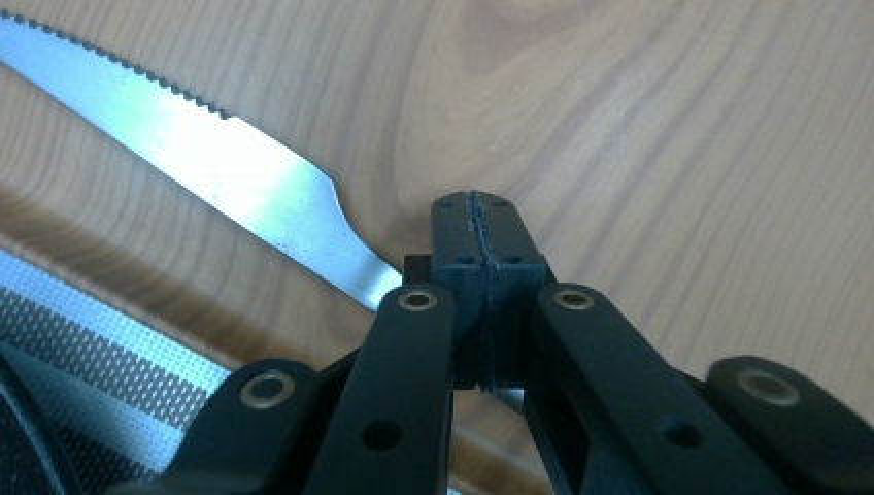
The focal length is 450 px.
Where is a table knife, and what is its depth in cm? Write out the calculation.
Location: (207, 163)
Edges: (177, 180), (223, 112)
Apparent size = √((223 − 177)² + (180 − 112)²) = 82 px
True size ≈ 1.9 cm
Distance from the camera = focal length × true size / apparent size = 450 × 1.9 / 82 = 10.4 cm
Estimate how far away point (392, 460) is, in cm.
4.7
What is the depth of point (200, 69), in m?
0.105
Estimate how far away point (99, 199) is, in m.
0.102
